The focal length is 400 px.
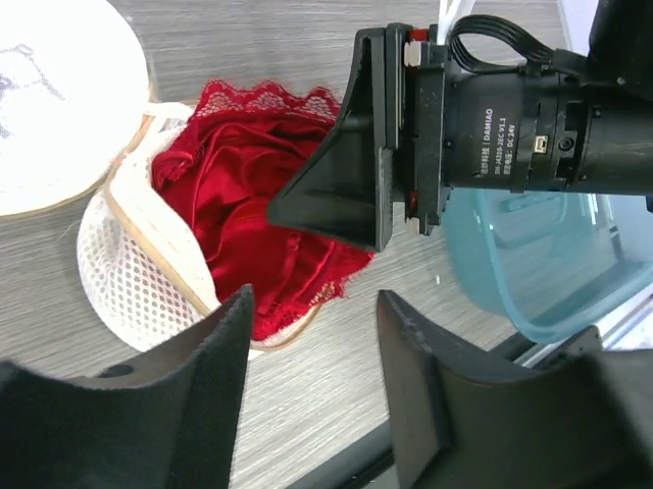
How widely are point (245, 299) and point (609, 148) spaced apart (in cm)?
15.6

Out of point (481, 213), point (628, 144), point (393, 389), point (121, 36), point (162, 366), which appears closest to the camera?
point (162, 366)

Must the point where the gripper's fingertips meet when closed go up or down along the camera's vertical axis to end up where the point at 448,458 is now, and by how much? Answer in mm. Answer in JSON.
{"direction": "down", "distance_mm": 20}

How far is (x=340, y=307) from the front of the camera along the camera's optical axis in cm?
33.5

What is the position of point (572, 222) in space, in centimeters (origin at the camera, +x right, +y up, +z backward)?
(32.5, 3.2, -52.5)

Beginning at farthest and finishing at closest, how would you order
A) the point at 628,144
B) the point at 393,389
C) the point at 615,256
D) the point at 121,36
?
the point at 615,256
the point at 121,36
the point at 628,144
the point at 393,389

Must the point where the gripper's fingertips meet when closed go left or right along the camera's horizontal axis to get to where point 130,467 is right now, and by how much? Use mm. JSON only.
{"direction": "left", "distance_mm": 25}

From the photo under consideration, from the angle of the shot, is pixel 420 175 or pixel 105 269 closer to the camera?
pixel 420 175

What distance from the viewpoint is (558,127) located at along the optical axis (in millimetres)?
166

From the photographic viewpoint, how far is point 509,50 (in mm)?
481

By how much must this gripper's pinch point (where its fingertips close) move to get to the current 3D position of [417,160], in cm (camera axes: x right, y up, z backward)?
(4.5, 5.8, -3.4)

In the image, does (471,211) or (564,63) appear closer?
(564,63)

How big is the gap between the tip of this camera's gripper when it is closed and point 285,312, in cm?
10.4

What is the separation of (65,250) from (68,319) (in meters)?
0.04

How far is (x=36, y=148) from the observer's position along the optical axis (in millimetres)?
235

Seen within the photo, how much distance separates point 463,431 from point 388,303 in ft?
0.21

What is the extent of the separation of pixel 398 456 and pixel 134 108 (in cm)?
26.1

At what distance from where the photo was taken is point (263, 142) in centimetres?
24.3

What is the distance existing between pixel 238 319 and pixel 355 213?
109 millimetres

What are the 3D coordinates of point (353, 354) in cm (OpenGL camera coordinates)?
(2.2, -9.1, -33.9)

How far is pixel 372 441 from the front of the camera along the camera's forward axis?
13.51 inches

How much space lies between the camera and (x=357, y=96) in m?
0.18

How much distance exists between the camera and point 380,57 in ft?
0.54

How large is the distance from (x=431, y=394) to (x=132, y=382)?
0.180 feet

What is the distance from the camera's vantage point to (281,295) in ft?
0.82

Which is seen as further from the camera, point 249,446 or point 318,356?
point 318,356

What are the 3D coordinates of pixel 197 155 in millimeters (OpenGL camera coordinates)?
(-71, 50, -220)
